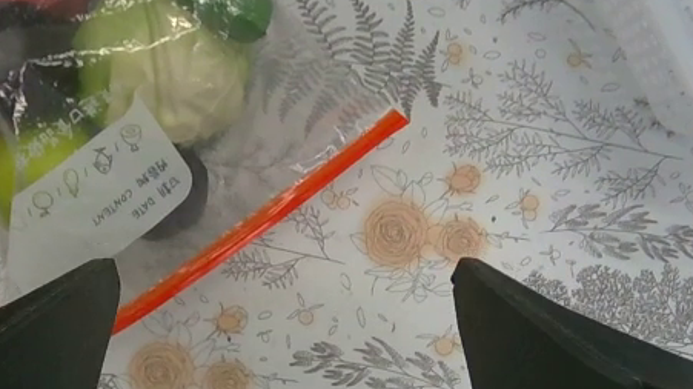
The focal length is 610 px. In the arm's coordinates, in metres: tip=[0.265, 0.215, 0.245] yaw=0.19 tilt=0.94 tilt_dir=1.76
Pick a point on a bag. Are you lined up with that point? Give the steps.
Bag: at (96, 82)
Spot straight below the gripper: (290, 249)
Offset right in the image ≈ -0.095 m
Offset up in the image ≈ 0.085 m
Image right, in the arm's axes = (cos(yaw), sin(yaw)) = (cos(0.19), sin(0.19)) = (0.982, 0.189)
Image up, in the arm's axes = (-sin(yaw), cos(yaw)) = (-0.189, 0.982)
Move = offset right × image right + offset up × image up = -0.095 × (0.982, 0.189) + 0.085 × (-0.189, 0.982) = (-0.109, 0.066) m
Goal = tip + move = (0.265, 0.215) + (-0.109, 0.066) = (0.156, 0.281) m
Distance to move = √((-0.109)² + 0.066²) = 0.127 m
Lined up (within 0.02 m)? 0.127 ≥ 0.02, so no
